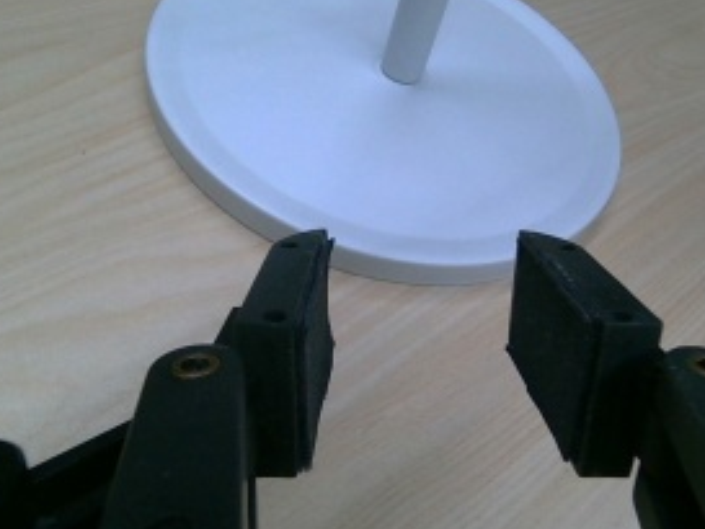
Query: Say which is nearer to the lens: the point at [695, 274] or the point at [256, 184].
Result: the point at [256, 184]
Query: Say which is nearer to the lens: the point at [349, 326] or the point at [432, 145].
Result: the point at [349, 326]
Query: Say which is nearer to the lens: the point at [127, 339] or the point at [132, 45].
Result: the point at [127, 339]
